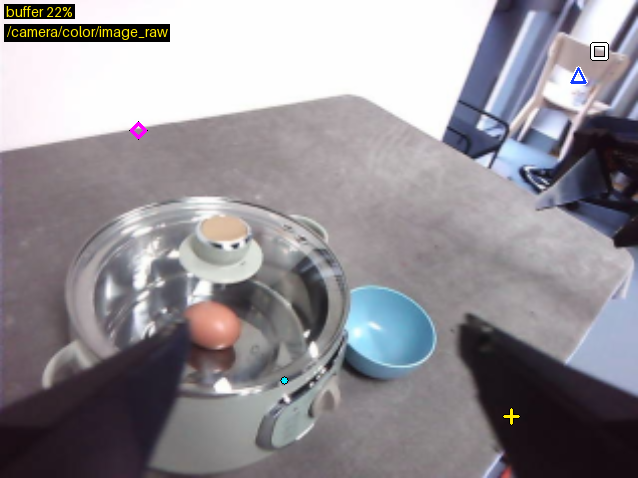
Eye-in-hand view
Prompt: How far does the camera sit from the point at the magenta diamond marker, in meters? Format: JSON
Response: {"result_m": 0.838}

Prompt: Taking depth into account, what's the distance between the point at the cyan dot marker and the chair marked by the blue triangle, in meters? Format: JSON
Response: {"result_m": 2.909}

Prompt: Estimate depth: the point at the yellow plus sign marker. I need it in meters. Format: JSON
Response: {"result_m": 0.105}

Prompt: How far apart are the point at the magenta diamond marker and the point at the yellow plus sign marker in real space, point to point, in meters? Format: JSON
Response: {"result_m": 0.865}

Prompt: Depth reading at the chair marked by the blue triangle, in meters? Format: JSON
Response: {"result_m": 2.618}

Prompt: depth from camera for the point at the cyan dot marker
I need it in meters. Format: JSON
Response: {"result_m": 0.351}

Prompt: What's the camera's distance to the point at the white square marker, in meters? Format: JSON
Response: {"result_m": 2.430}

